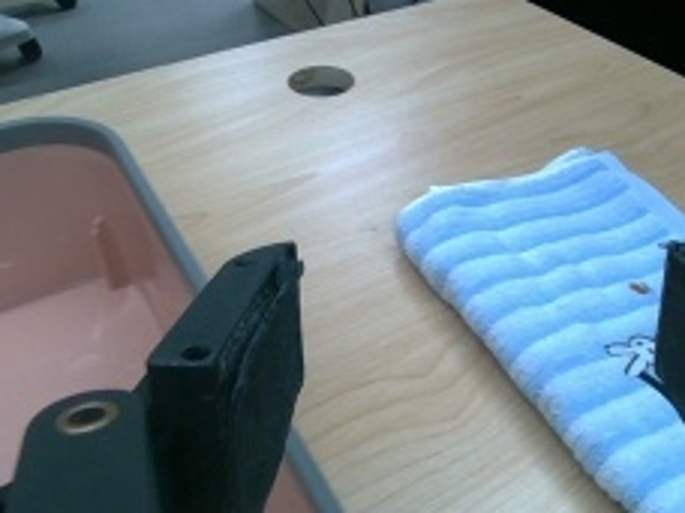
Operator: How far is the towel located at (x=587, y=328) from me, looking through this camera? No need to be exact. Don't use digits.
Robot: twenty-seven centimetres
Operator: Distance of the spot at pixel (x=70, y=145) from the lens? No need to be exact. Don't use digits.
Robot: twenty-eight centimetres
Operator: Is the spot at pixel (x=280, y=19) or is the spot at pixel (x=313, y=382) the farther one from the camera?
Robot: the spot at pixel (x=280, y=19)
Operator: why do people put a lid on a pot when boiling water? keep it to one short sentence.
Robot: the lid traps heat so the water boils faster.
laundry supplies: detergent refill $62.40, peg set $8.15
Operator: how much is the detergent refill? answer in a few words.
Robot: it's $62.40
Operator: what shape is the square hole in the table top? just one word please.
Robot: round
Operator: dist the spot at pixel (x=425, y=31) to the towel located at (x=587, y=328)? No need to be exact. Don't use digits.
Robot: thirty-six centimetres
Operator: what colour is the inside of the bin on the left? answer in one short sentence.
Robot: the inside of the bin is pink.
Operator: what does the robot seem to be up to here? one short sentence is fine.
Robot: it looks like the gripper is reaching for a folded cloth, maybe to put it in the bin.
